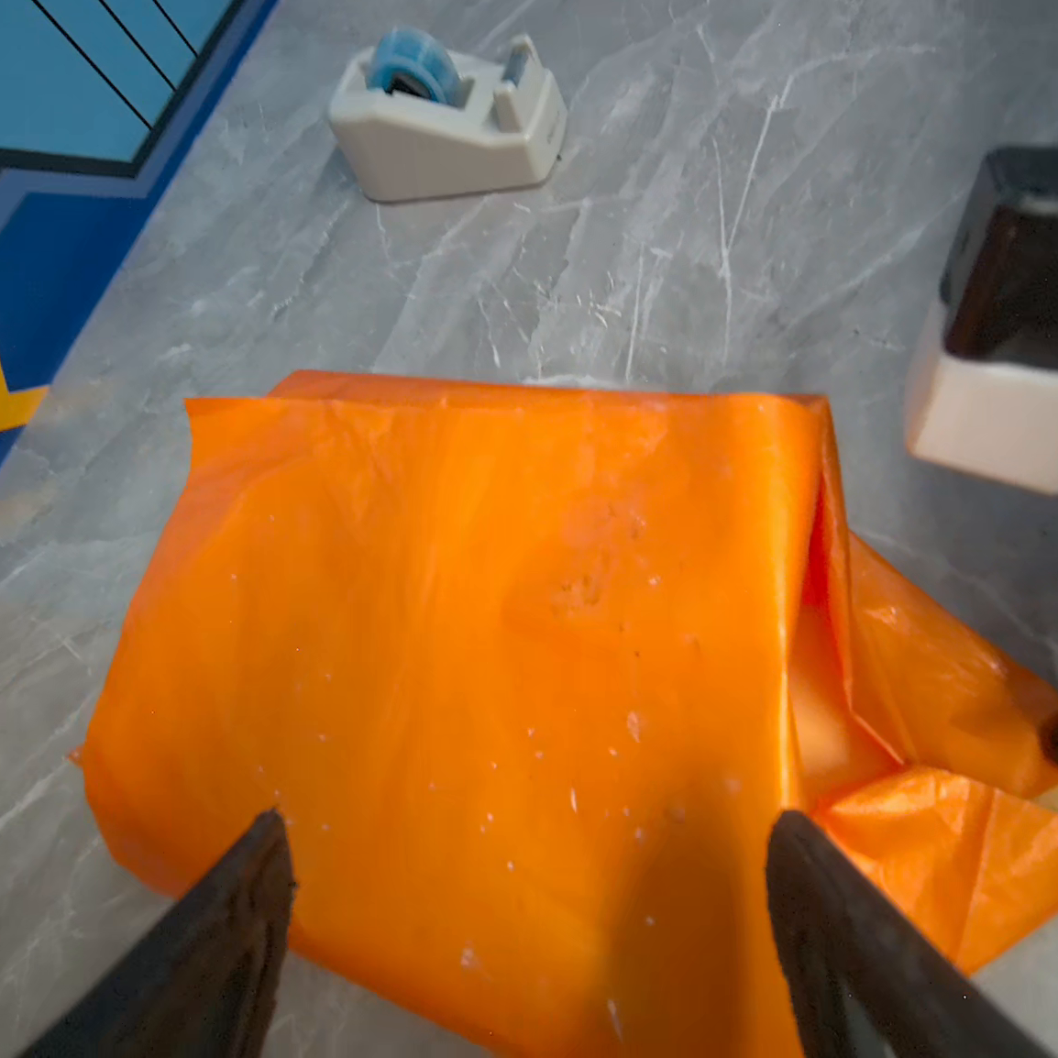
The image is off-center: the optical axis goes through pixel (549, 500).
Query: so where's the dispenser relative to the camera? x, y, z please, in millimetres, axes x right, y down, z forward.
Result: (-42, -172, 307)
